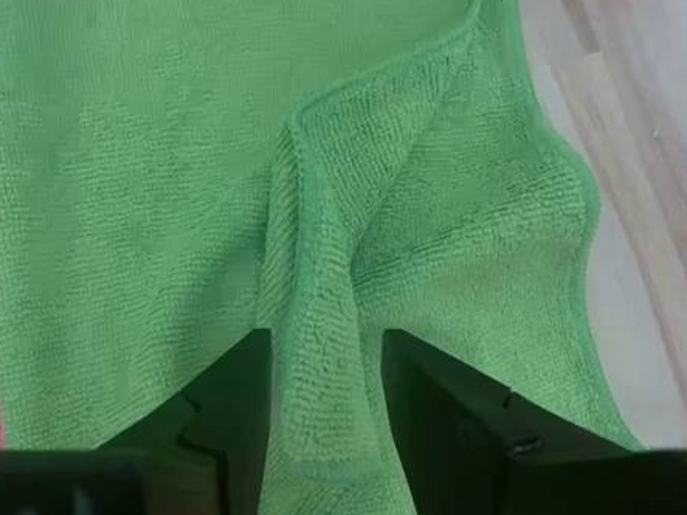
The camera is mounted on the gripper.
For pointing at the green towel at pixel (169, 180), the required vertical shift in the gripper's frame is up.
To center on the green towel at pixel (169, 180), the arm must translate left.
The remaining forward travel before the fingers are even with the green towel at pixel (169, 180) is 7.9 centimetres.
